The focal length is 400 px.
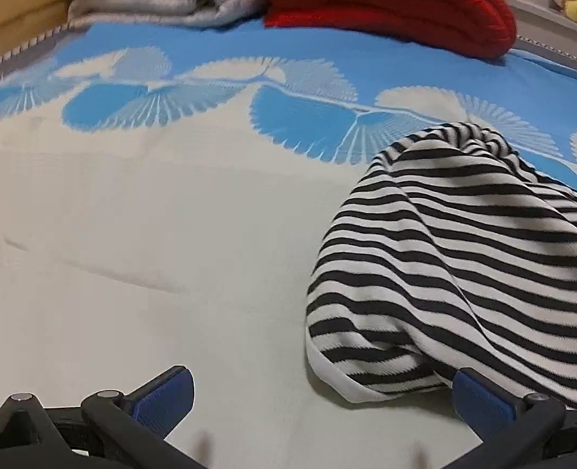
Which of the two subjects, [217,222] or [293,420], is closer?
[293,420]

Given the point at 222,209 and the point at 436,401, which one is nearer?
the point at 436,401

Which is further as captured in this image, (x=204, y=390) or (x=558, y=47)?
(x=558, y=47)

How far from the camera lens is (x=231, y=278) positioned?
0.291 metres

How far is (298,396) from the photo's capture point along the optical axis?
8.84 inches

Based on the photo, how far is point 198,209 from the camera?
347 millimetres

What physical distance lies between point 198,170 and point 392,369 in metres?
0.274

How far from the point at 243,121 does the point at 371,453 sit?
0.390 meters

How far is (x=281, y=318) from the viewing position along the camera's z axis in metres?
0.265

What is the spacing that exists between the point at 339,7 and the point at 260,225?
2.368ft

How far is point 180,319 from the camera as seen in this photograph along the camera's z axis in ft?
0.862

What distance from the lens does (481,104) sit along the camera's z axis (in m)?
0.573

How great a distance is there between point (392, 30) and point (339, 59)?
0.262 meters

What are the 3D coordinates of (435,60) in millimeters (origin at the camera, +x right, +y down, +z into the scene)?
(295, -371, 745)

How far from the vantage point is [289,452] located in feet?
0.649

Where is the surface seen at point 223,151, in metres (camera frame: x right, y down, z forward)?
(-0.069, -0.088, 0.418)

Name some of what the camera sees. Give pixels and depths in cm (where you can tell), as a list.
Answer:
- black-and-white striped garment (515, 269)
- bed sheet (96, 263): 29.8 cm

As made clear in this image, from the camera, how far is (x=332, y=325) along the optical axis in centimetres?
21.2
